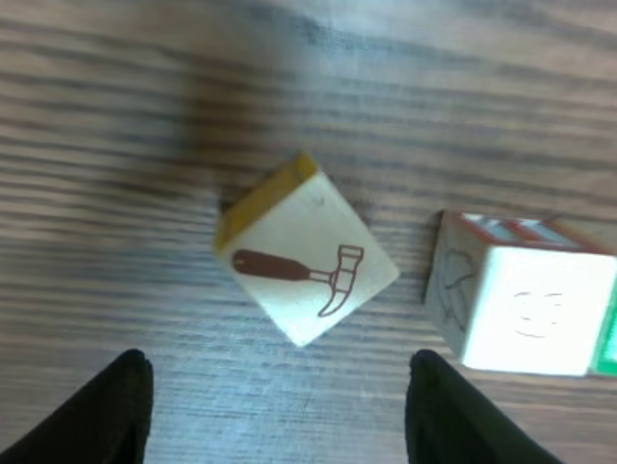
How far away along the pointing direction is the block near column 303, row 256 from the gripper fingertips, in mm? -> ~20 millimeters.
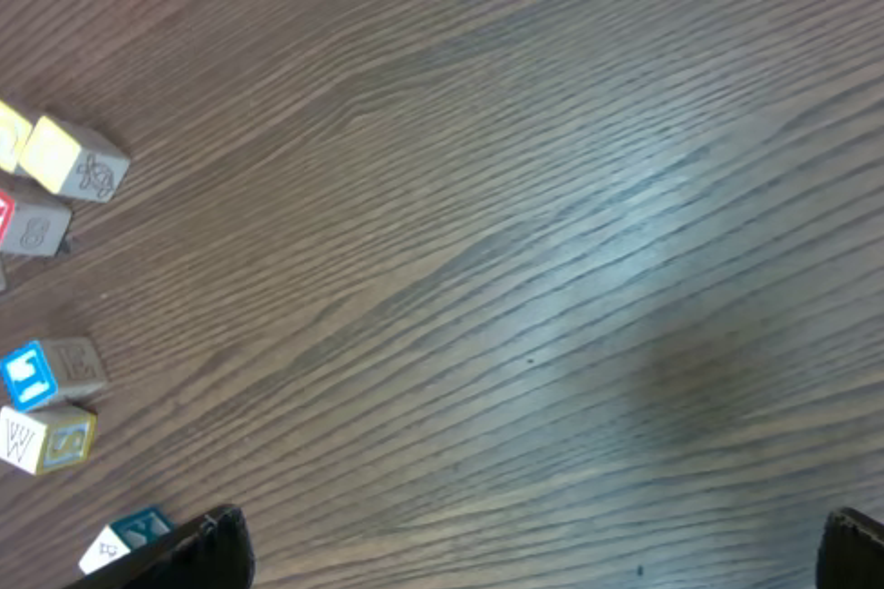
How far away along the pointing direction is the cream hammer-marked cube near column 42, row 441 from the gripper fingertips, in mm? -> ~181 millimeters.
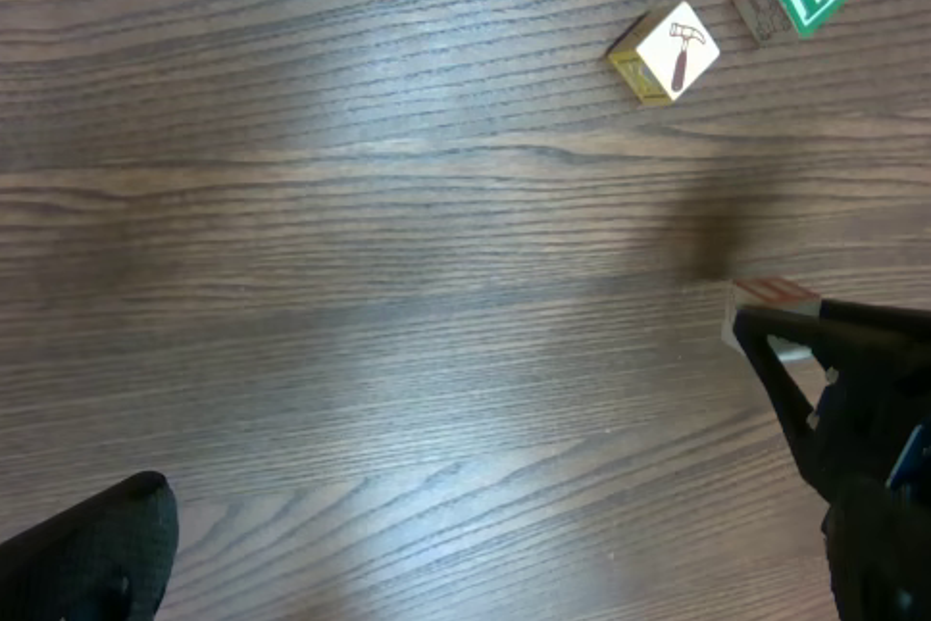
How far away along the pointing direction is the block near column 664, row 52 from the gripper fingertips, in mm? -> ~211 millimeters.
